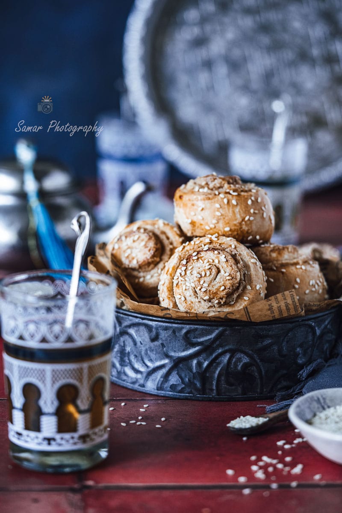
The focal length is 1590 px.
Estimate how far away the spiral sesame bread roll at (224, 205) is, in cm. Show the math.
Edge pixels: (173, 200), (274, 215)
Actual size parallel to the image plane ≈ 6.6 cm
Size in the image = √((274 - 173)² + (215 - 200)²) = 102 px
Depth = focal length · actual size / size in the image = 1590 · 6.6 / 102 = 102.9 cm
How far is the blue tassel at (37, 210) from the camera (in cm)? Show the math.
Edge pixels: (17, 142), (63, 269)
Actual size parallel to the image plane ≈ 10.3 cm
Size in the image = √((63 - 17)² + (269 - 142)²) = 135 px
Depth = focal length · actual size / size in the image = 1590 · 10.3 / 135 = 121.3 cm
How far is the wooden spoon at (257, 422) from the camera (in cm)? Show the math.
Edge pixels: (227, 428), (288, 417)
Actual size parallel to the image plane ≈ 3.6 cm
Size in the image = √((288 - 227)² + (428 - 417)²) = 62 px
Depth = focal length · actual size / size in the image = 1590 · 3.6 / 62 = 92.3 cm
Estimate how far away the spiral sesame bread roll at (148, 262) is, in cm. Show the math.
Edge pixels: (172, 224), (137, 296)
Actual size parallel to the image plane ≈ 5.2 cm
Size in the image = √((172 - 137)² + (296 - 224)²) = 80 px
Depth = focal length · actual size / size in the image = 1590 · 5.2 / 80 = 103.3 cm
